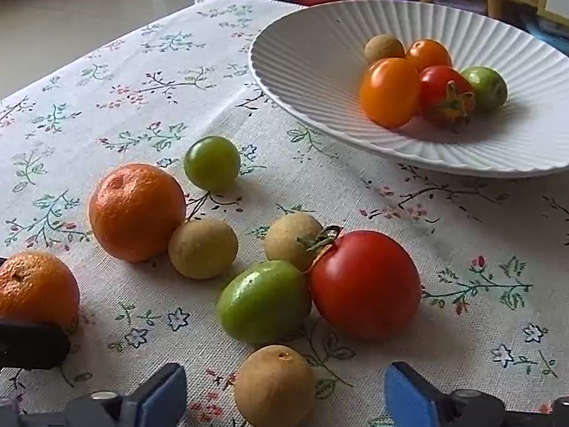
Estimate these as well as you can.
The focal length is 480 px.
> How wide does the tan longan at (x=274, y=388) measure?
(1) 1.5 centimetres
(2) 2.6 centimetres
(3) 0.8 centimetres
2
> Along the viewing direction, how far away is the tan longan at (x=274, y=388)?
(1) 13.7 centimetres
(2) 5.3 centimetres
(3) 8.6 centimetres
1
